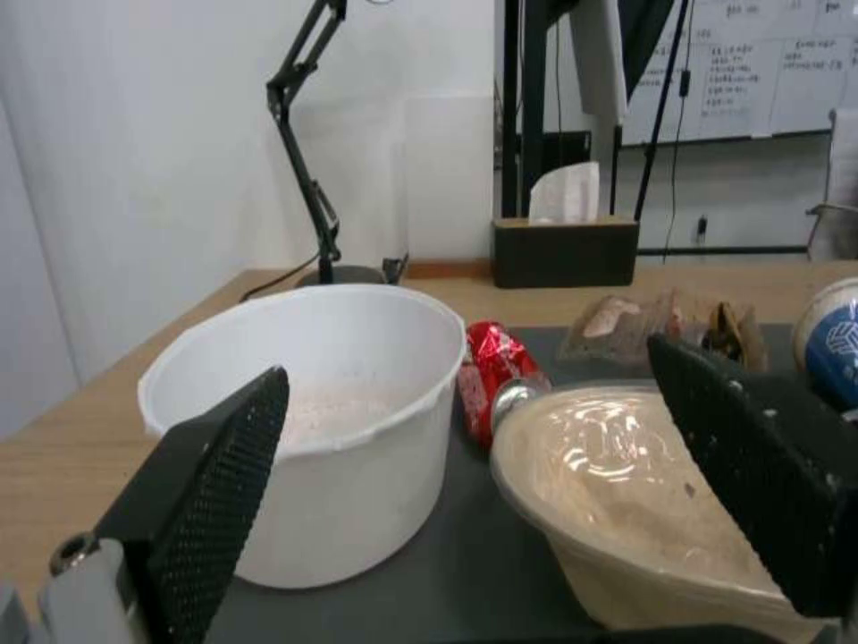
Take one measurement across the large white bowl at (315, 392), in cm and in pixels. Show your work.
Physical size ≈ 22.0 cm
Edges: (258, 300), (407, 540)
Size in pixels = √((407 - 258)² + (540 - 300)²) = 282 px
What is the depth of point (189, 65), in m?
0.775
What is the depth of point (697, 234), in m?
2.743
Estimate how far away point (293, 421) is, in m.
0.402
